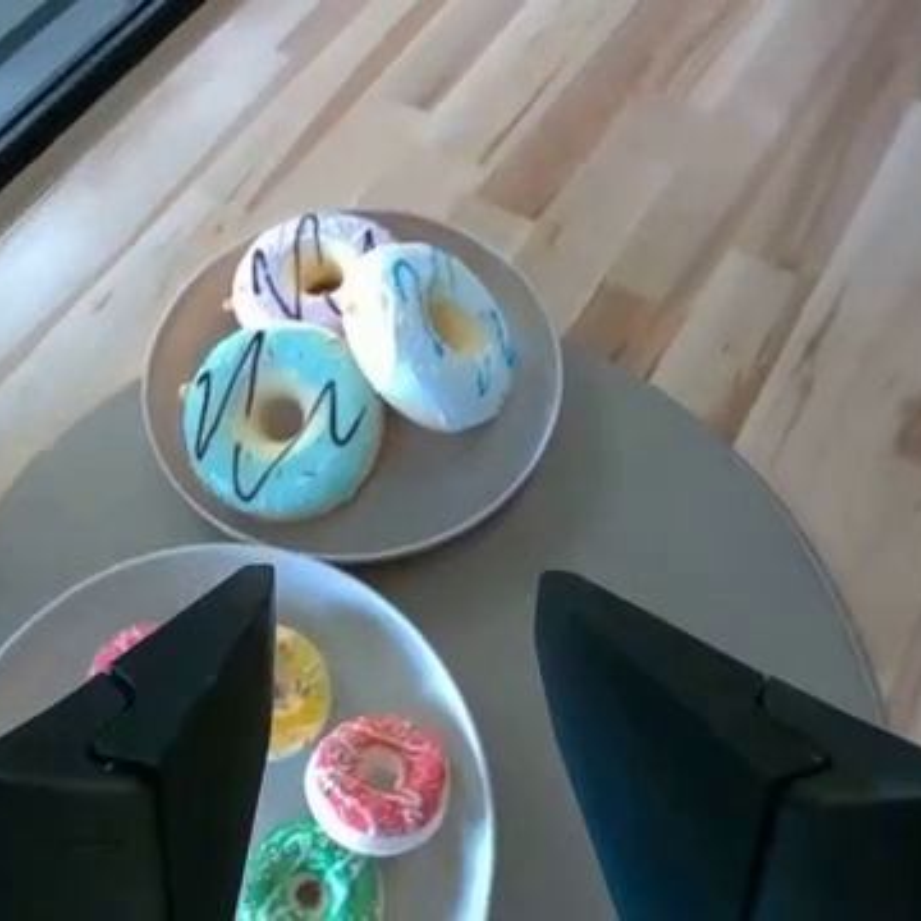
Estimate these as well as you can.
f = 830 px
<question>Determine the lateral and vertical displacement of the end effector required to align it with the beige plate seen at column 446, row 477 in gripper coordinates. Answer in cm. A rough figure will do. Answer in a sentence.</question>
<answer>In the gripper's own frame, pointing the fingers straight at the beige plate seen at column 446, row 477 calls for a shift of 3 cm right and 7 cm down.</answer>
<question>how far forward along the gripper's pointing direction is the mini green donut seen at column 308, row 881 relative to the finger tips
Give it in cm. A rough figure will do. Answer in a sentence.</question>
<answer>Along the gripper's pointing direction, the mini green donut seen at column 308, row 881 lies ahead of the fingertips by 12 cm.</answer>
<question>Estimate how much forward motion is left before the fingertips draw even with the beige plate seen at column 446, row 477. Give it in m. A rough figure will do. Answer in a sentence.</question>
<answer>The approach depth from the fingertips to the beige plate seen at column 446, row 477 is about 0.24 m.</answer>
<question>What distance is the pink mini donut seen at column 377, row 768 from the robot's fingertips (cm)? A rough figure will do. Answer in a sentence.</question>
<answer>From the fingertips, the distance to the pink mini donut seen at column 377, row 768 comes to 19 cm.</answer>
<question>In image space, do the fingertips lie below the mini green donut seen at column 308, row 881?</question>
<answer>No.</answer>
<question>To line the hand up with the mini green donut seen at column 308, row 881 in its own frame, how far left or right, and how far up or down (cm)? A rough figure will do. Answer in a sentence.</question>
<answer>To center the mini green donut seen at column 308, row 881 on the tool axis, the gripper moves 2 cm left and 17 cm down.</answer>
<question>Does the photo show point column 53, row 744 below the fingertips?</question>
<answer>Yes.</answer>
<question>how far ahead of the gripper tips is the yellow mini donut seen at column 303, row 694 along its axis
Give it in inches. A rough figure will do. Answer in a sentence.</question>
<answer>The forward distance from the fingertips along the approach axis to the yellow mini donut seen at column 303, row 694 is 6 in.</answer>
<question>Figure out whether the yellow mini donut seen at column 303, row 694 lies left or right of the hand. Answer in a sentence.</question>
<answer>The yellow mini donut seen at column 303, row 694 lies to the gripper's left.</answer>
